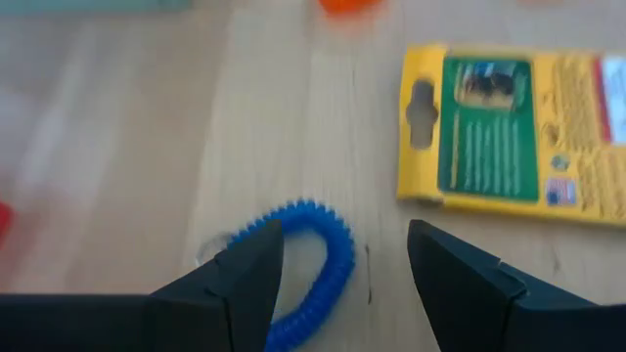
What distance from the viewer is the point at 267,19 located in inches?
6.59

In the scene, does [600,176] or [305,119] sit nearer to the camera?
[600,176]

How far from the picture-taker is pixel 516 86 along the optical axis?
0.394 feet

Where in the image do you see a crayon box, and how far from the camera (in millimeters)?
(514, 138), 113 millimeters

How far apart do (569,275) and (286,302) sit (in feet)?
0.32

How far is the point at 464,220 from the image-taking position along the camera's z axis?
0.12 meters

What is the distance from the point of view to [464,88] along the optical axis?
123 mm

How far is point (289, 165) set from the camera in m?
0.13

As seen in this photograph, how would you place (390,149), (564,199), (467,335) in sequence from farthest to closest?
(390,149)
(564,199)
(467,335)

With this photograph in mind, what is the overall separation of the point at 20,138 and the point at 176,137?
8.7cm

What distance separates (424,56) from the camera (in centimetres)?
13.0

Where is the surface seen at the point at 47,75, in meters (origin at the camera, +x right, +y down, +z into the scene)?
(-0.149, -0.057, 0.174)

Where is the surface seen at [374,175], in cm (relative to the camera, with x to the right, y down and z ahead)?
(2.3, -0.1, 12.8)

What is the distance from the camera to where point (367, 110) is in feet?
0.46

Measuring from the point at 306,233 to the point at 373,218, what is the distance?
2.6 centimetres

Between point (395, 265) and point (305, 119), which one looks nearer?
point (395, 265)

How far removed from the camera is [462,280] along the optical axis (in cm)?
7.3

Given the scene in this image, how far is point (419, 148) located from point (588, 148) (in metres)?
0.06

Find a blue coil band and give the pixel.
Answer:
[308,256]
